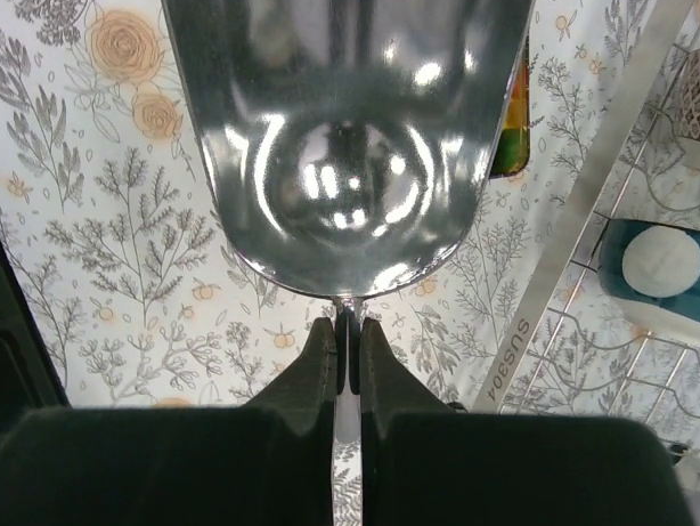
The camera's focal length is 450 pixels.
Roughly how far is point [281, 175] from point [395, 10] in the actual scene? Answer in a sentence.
Going straight from point [281, 175] to point [395, 10] covers 41 millimetres.

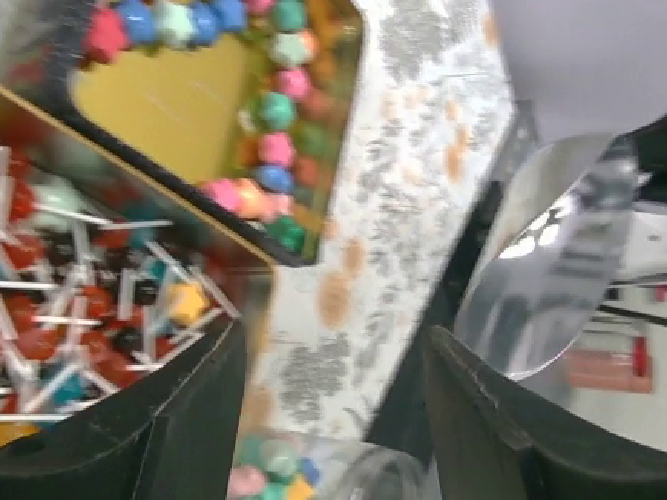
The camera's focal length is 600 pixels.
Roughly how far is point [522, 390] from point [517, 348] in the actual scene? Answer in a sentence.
Going straight from point [522, 390] to point [517, 348] covers 84 millimetres.

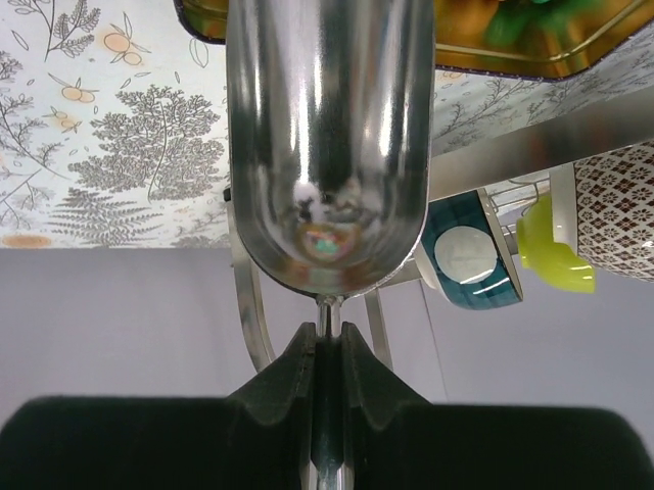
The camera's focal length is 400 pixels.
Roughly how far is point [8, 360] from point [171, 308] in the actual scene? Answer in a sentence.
Going straight from point [8, 360] to point [171, 308] covers 170 millimetres.

